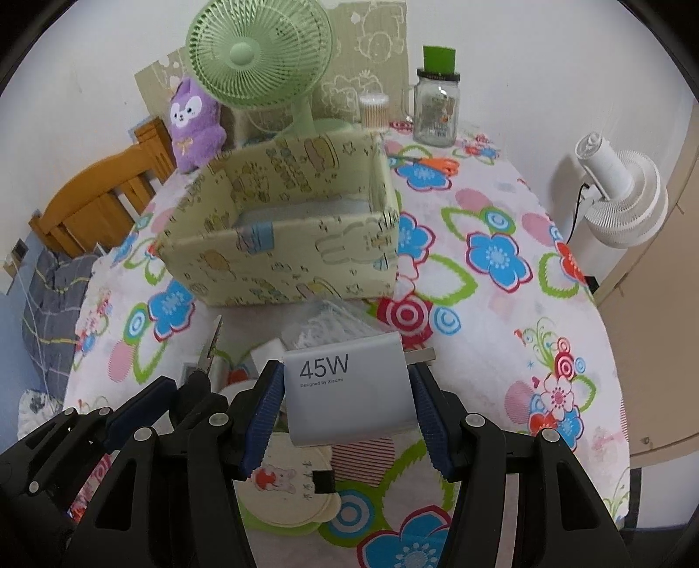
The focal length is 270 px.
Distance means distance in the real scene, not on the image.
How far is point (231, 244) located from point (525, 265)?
291 mm

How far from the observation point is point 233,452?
0.064 metres

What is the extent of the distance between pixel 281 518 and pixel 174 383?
11.8 centimetres

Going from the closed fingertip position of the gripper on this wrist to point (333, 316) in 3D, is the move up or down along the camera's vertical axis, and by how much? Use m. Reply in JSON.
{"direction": "up", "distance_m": 0.022}

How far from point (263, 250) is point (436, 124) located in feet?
1.228

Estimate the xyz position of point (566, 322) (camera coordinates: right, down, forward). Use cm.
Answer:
(22.6, 2.4, 20.9)

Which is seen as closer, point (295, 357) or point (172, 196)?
point (295, 357)

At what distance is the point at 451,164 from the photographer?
36.8cm

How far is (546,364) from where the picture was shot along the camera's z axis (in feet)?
0.629

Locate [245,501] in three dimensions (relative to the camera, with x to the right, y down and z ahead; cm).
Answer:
(-7.5, 14.8, 14.6)

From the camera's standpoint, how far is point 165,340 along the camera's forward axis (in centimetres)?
24.8

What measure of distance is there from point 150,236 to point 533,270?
563mm

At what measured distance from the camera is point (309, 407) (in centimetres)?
10.9

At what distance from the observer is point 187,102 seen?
0.357 meters

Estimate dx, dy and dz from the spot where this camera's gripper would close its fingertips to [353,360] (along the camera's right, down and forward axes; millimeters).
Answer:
(1, -10, -13)

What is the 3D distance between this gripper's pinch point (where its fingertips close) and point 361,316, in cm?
10.6

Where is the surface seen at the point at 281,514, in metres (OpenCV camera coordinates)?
(-0.046, 0.151, 0.140)

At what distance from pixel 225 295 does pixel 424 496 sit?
246 millimetres

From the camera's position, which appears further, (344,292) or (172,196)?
(172,196)

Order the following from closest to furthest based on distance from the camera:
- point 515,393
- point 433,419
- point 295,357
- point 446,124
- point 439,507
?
point 433,419
point 295,357
point 439,507
point 515,393
point 446,124

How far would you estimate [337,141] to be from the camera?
10.09 inches

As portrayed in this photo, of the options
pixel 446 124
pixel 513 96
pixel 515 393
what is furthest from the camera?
pixel 513 96

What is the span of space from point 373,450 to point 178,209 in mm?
269

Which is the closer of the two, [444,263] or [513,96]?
[444,263]

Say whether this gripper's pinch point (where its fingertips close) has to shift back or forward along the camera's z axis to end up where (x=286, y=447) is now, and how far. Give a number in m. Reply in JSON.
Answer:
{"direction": "forward", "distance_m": 0.041}

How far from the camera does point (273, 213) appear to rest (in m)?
0.319

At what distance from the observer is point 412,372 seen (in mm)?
111
